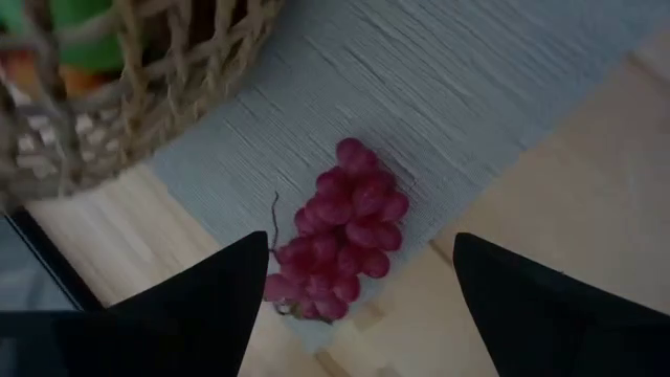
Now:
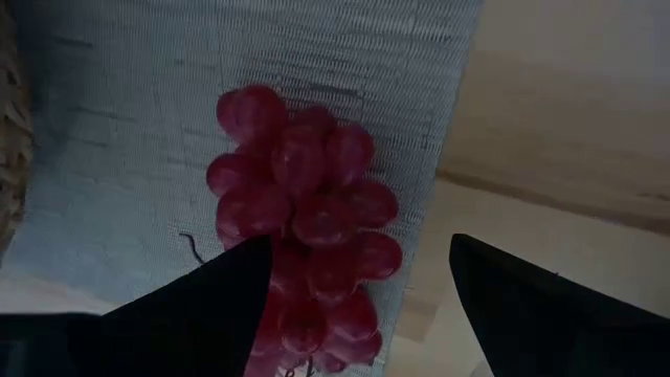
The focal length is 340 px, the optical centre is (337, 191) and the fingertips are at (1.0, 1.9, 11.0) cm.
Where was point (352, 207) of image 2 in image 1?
[379, 233]
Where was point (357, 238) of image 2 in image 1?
[373, 249]
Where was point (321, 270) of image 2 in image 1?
[349, 255]
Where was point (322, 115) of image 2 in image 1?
[391, 179]
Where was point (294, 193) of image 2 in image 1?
[357, 212]
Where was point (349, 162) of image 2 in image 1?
[391, 212]
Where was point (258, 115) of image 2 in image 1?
[364, 165]
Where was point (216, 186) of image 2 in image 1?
[319, 186]
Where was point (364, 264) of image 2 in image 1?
[369, 264]
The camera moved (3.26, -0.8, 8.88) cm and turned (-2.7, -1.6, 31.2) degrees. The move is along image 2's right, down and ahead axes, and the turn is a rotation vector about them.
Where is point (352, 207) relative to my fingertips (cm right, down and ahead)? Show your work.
Match in image 1: (379, 233)
Lens distortion: small
Without the rotation = (379, 233) rotated by (2.7, 1.6, -31.2) degrees = (400, 187)
Shift in x = 400 - 352 = 48 px
Pixels from centre = 400 - 337 = 63 px
Depth = (focal length * move right - pixels from centre * move ahead) / shift = (340 * 3.26 - 63 * 8.88) / 48 = (1108.4 - 559.44) / 48 = 548.96 / 48 = 11.4 cm
Right of the camera = (x - centre x) * depth / focal length = (352 - 337) * 11.4 / 340 = 0.5 cm
Down from the camera = (y - centre y) * depth / focal length = (207 - 191) * 11.4 / 340 = 0.5 cm
From the fingertips = (right, down, depth) - fingertips = (0.5, 0.5, 11.4) - (1.0, 1.9, 11.0) = (-0.5, -1.4, 0.4) cm
Between the fingers? maybe
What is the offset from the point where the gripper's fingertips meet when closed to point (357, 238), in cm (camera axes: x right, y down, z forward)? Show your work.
Match in image 1: (373, 249)
Lens distortion: small
Without the rotation = (373, 249) rotated by (2.7, 1.6, -31.2) degrees = (403, 204)
Shift in x = 403 - 357 = 46 px
Pixels from centre = 403 - 337 = 66 px
Depth = (focal length * move right - pixels from centre * move ahead) / shift = (340 * 3.26 - 66 * 8.88) / 46 = (1108.4 - 586.08) / 46 = 522.32 / 46 = 11.4 cm
Right of the camera = (x - centre x) * depth / focal length = (357 - 337) * 11.4 / 340 = 0.7 cm
Down from the camera = (y - centre y) * depth / focal length = (238 - 191) * 11.4 / 340 = 1.6 cm
From the fingertips = (right, down, depth) - fingertips = (0.7, 1.6, 11.4) - (1.0, 1.9, 11.0) = (-0.3, -0.3, 0.4) cm
Between the fingers? maybe
